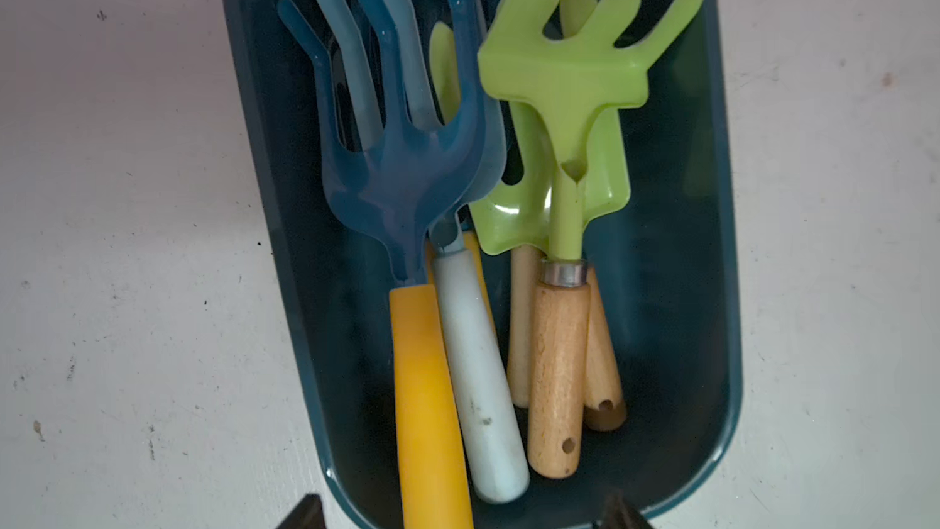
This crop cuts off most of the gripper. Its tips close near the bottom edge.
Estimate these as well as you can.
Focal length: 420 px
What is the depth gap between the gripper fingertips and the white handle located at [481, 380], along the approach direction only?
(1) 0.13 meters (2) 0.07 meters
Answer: (2) 0.07 meters
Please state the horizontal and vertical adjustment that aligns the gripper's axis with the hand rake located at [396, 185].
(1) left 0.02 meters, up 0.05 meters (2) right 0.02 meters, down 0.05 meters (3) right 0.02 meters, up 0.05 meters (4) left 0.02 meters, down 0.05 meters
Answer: (1) left 0.02 meters, up 0.05 meters
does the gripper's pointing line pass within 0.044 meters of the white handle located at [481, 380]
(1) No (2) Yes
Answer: (2) Yes
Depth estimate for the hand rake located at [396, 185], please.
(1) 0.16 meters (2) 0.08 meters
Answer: (1) 0.16 meters
